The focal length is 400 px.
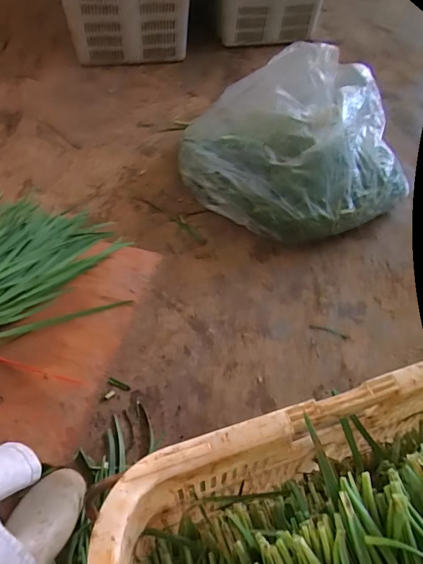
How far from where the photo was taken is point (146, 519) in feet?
1.175

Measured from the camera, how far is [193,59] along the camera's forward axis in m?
1.374

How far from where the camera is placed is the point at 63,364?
0.498 meters

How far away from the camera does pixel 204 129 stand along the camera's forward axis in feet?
3.282

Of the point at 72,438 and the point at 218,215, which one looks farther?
the point at 218,215

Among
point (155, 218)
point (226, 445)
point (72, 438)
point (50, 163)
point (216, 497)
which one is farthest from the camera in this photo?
point (50, 163)

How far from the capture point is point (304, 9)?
140.8 centimetres

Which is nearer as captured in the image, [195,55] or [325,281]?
[325,281]

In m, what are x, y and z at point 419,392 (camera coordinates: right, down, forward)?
(0.199, 0.106, 0.386)

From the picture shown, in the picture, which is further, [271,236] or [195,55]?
[195,55]

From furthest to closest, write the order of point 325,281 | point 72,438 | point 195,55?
point 195,55, point 325,281, point 72,438

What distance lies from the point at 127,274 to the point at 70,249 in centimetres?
9.7

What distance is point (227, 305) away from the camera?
840 mm

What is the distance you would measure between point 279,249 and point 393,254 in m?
0.267

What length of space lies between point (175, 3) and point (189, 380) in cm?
115.1

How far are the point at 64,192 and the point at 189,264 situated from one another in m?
0.387

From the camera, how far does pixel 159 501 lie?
35.8cm

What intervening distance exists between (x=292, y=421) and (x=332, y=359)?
0.442 m

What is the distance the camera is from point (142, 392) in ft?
2.363

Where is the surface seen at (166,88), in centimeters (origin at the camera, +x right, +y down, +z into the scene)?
(-14.7, -63.1, 131.4)

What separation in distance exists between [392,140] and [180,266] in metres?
0.852

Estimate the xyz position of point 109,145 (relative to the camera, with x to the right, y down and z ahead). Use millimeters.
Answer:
(-283, -379, 1121)

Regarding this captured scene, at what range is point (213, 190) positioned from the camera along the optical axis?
3.103 feet
